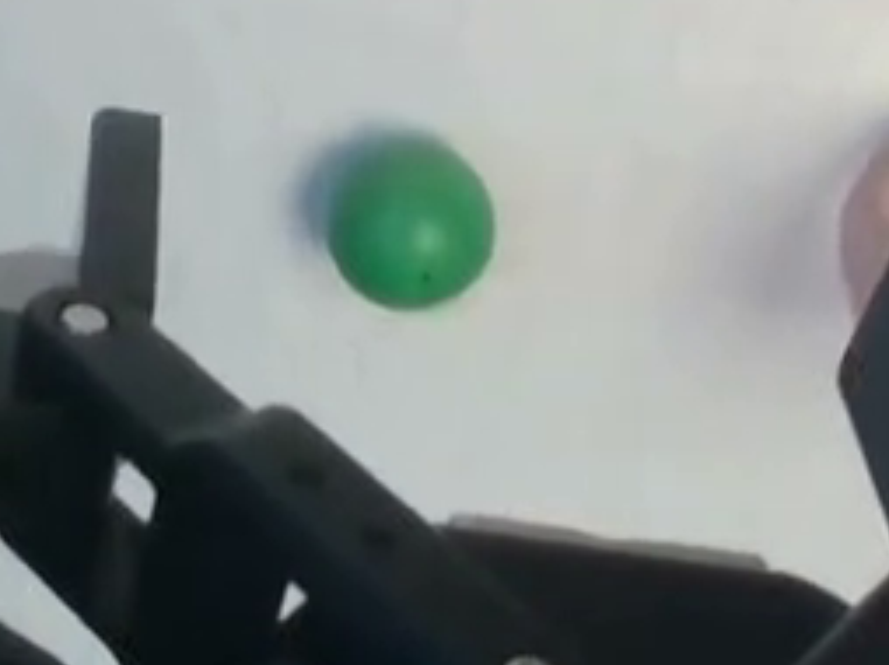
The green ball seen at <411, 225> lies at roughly 0.538m from the camera.
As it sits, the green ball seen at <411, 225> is 0.034m tall.
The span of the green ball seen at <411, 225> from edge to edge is 0.042m.
